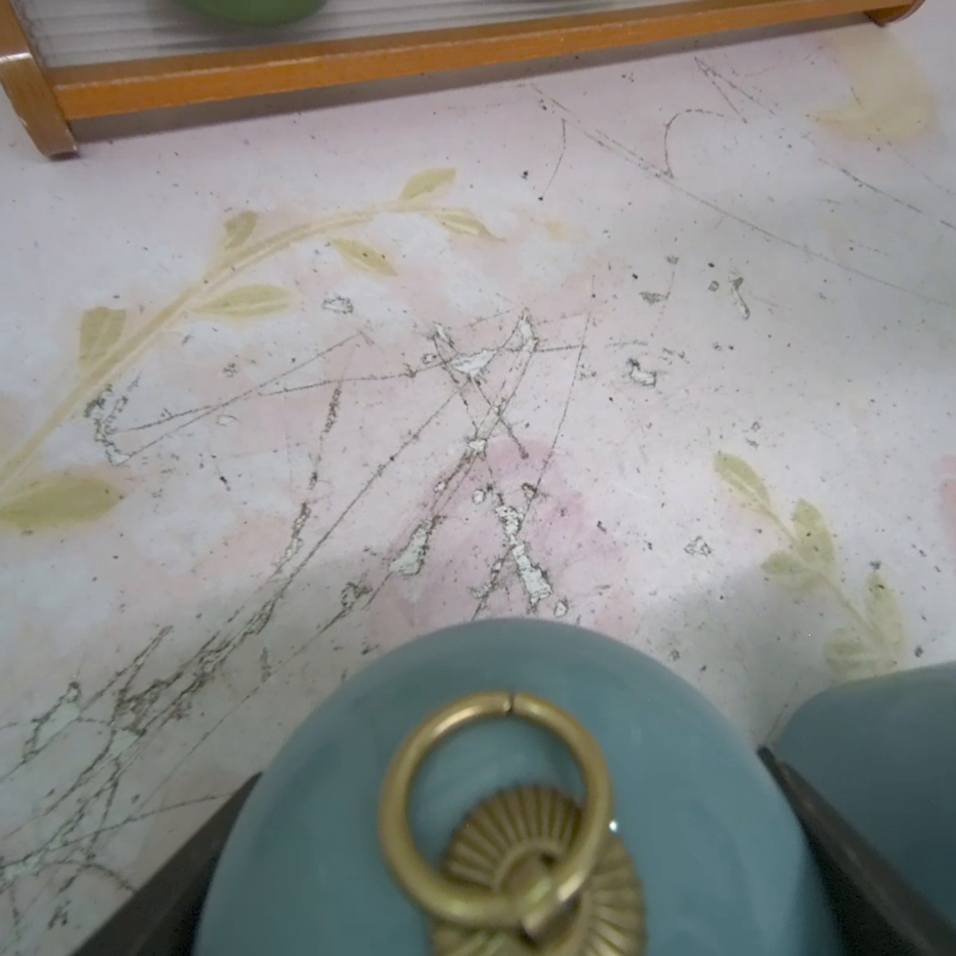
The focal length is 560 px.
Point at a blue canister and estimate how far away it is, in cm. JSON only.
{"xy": [415, 870], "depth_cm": 5.6}
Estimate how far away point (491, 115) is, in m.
0.251
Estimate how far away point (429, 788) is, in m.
0.063
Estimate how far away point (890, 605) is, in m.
0.193
